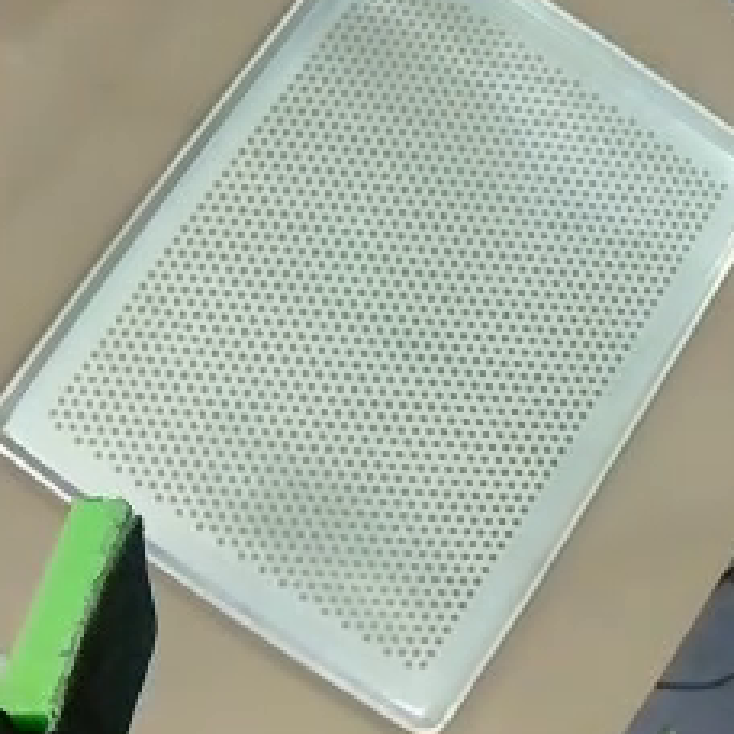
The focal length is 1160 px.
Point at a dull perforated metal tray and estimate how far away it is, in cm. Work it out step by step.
Location: (387, 320)
Endpoints: (202, 591), (585, 30)
Apparent size = sqrt((585 - 202)^2 + (591 - 30)^2) = 679 px
Actual size: about 40.5 cm
Depth = focal length * actual size / apparent size = 1160 * 40.5 / 679 = 69.2 cm
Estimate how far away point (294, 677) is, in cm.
61.1
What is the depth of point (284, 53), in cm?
69.1
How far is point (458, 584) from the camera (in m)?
0.635
